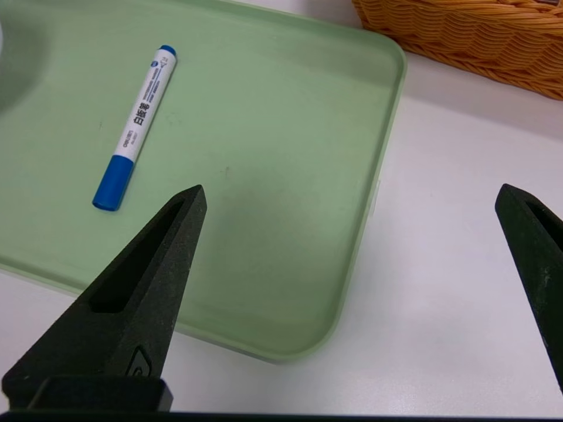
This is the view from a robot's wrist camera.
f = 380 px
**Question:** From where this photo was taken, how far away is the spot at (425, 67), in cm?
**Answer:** 31.8 cm

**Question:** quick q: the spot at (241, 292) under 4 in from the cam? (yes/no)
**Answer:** no

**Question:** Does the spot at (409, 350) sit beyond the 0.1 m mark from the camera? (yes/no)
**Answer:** yes

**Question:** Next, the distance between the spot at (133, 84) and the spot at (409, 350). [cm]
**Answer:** 29.8 cm

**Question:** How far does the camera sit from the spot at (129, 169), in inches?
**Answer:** 11.4 in

